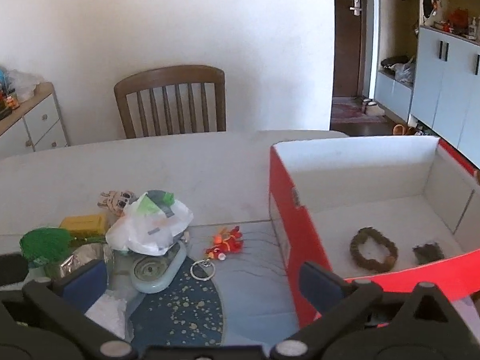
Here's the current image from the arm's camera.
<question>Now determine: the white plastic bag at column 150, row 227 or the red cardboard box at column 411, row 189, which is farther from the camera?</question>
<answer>Of the two, the white plastic bag at column 150, row 227 and the red cardboard box at column 411, row 189, the farther is the red cardboard box.</answer>
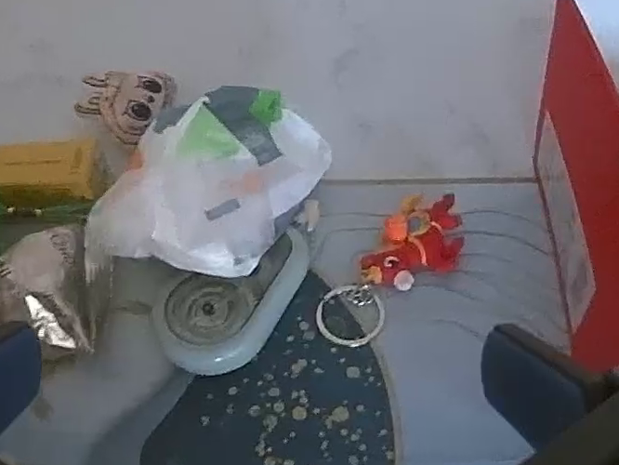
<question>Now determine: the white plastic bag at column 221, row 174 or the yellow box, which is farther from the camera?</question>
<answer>Of the two, the white plastic bag at column 221, row 174 and the yellow box, the farther is the yellow box.</answer>
